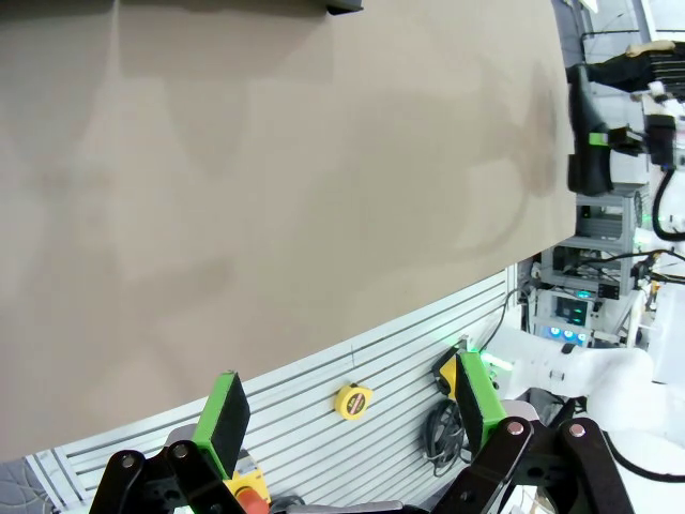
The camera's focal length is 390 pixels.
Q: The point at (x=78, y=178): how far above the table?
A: approximately 0.0 cm
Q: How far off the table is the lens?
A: approximately 33.7 cm
